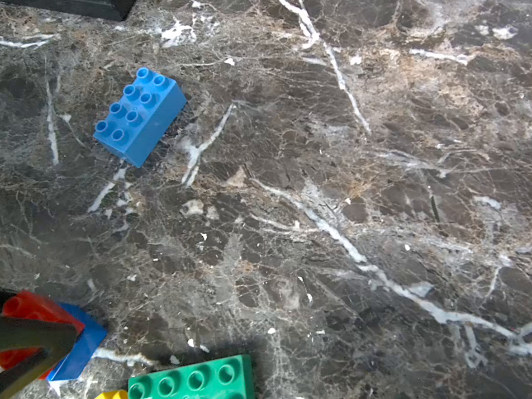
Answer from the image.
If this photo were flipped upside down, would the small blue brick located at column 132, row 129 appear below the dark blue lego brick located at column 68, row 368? yes
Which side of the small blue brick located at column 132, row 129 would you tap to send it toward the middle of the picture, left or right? left
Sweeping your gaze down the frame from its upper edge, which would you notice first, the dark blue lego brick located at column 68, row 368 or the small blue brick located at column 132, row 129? the small blue brick
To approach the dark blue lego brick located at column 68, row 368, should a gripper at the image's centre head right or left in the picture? left
